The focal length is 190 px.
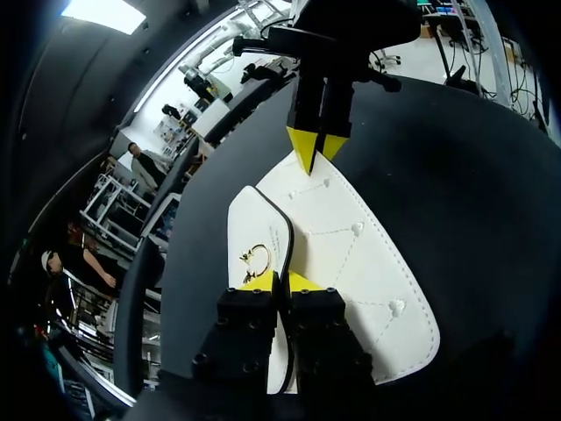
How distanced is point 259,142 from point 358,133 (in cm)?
26.4

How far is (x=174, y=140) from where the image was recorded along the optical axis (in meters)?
4.64

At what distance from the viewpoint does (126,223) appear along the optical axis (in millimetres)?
2598

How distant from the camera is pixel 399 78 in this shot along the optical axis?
222 millimetres

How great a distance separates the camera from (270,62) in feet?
12.05

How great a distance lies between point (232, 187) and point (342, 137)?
0.28m

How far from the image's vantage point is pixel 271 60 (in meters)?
3.73

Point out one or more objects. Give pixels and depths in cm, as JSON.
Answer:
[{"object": "small gold clasp", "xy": [256, 256], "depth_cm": 14.0}]

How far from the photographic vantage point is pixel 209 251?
303 millimetres

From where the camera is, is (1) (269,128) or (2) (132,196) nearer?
(1) (269,128)

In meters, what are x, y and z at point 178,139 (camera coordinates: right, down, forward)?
(-3.014, -2.064, 4.625)

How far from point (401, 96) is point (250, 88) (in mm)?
1749

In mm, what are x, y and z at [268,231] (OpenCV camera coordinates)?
(-9, 17, 142)

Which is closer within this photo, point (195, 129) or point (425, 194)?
point (425, 194)

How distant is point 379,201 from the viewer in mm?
154

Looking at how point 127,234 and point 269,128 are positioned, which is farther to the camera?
point 127,234

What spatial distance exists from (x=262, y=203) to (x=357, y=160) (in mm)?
120

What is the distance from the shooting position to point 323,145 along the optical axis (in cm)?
14.6
